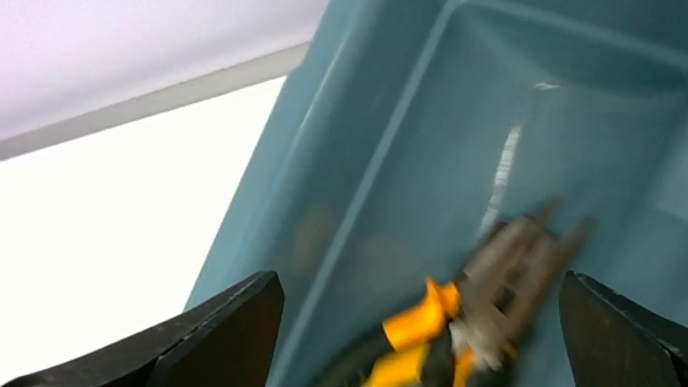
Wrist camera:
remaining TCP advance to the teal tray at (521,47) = 0.12 m.
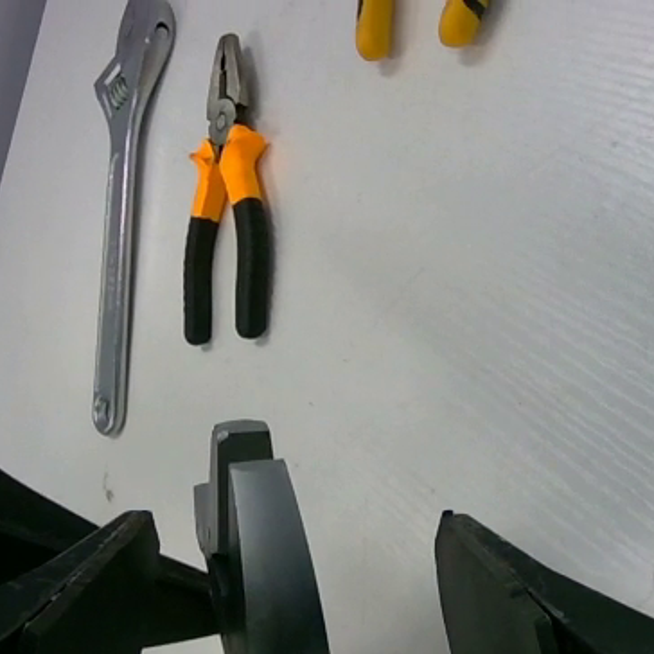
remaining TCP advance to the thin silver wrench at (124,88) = 0.32 m.
